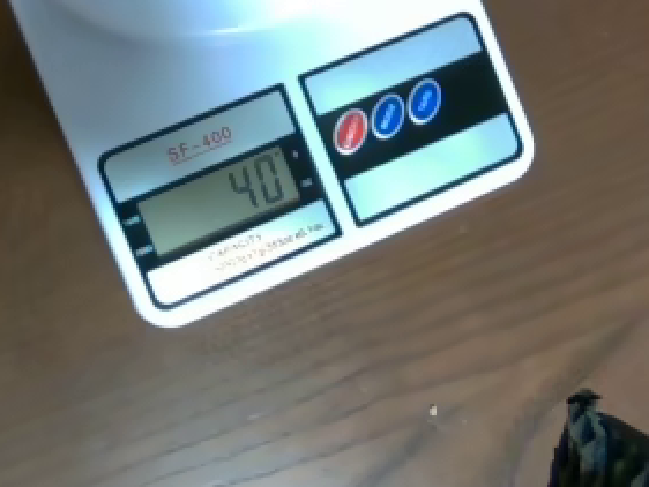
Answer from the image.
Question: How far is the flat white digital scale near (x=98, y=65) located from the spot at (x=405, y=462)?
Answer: I'd say 17.2 cm.

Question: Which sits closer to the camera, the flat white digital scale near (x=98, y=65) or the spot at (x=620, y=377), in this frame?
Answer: The flat white digital scale near (x=98, y=65), by the look of it.

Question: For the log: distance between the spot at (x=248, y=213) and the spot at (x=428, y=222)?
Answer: About 7.1 cm.

